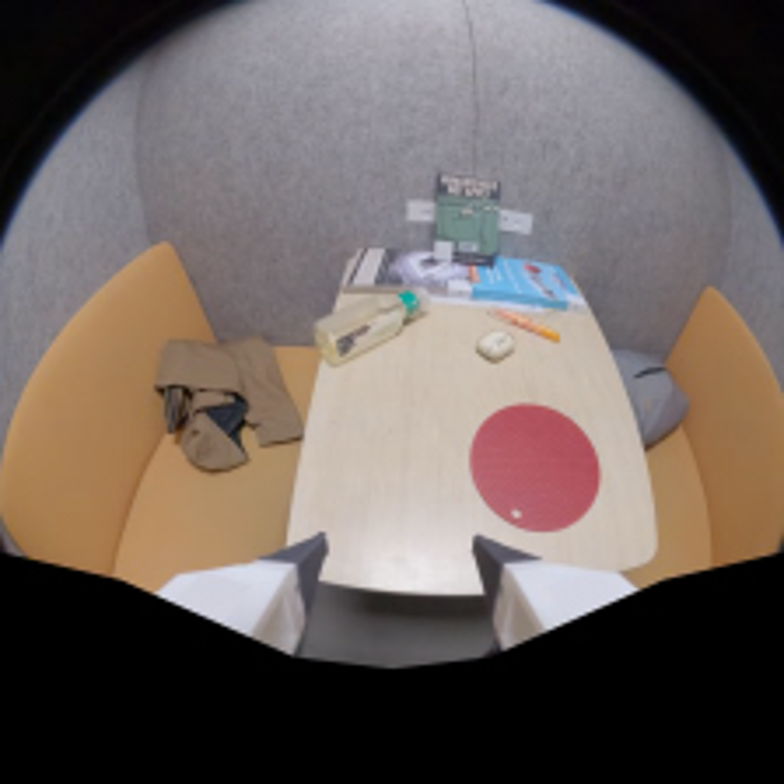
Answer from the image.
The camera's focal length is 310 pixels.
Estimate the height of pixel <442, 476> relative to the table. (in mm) 0 millimeters.
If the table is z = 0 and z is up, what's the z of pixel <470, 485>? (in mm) 0 millimeters.
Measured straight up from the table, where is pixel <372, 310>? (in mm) 52 millimeters.
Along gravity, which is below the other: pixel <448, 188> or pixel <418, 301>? Pixel <418, 301>.
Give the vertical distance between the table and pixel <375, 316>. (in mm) 50 millimeters.
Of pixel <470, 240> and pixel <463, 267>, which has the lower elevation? Pixel <463, 267>.
